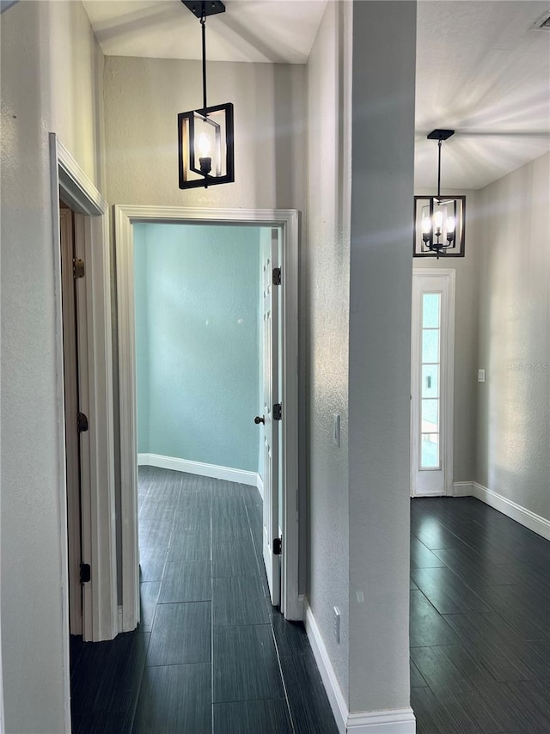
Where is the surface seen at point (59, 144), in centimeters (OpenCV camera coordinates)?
(-73, -75, 171)

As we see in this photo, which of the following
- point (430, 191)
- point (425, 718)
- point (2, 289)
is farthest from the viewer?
point (430, 191)

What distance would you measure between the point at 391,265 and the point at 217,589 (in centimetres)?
220

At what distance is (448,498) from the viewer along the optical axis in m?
4.89

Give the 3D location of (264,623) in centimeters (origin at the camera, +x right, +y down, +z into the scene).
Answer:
(-6, 133, 263)

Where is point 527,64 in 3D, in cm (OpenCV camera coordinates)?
(127, -153, 256)

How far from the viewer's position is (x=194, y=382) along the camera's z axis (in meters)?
5.78

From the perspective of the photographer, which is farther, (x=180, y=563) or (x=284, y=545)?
(x=180, y=563)

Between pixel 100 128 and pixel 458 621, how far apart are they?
120 inches

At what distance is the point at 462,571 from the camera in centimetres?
328

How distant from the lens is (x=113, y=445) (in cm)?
252

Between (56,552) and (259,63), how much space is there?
239 cm

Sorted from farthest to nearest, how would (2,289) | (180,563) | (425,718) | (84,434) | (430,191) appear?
1. (430,191)
2. (180,563)
3. (84,434)
4. (425,718)
5. (2,289)

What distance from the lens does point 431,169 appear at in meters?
4.18

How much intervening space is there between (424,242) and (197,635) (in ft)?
8.70

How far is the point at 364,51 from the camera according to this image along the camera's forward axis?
171cm

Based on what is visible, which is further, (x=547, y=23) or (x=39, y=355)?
(x=547, y=23)

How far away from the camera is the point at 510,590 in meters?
3.03

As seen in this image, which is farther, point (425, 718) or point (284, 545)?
point (284, 545)

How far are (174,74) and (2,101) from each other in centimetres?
148

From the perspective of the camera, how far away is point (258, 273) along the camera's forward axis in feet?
17.5

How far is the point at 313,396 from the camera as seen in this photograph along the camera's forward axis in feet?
8.12

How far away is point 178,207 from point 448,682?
2502 millimetres
